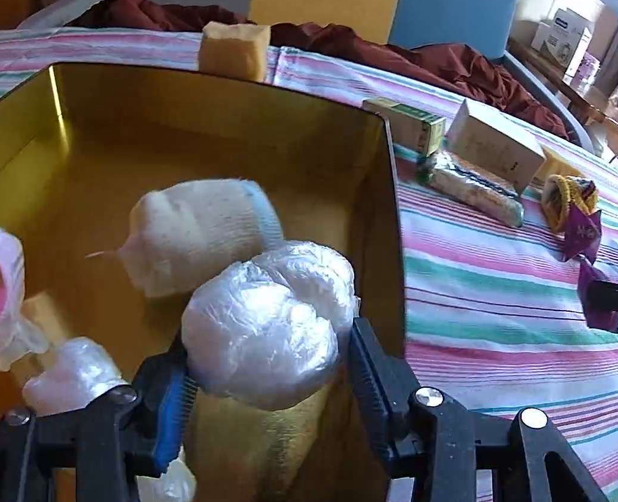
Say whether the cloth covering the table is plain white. No, the cloth has colorful stripes, including pink, green and white.
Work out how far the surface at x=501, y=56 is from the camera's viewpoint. around 89.0 cm
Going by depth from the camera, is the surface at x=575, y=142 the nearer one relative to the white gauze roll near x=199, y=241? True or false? false
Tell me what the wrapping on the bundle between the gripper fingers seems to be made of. It seems to be made of thin, clear, crinkled plastic.
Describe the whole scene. A black two-fingered gripper is at a bundle wrapped in clear plastic, over an open box with a gold-colored interior. The box also holds a cream-colored roll and other plastic-wrapped items. Around it, a striped cloth holds small boxes and packages, with dark reddish-brown fabric behind them.
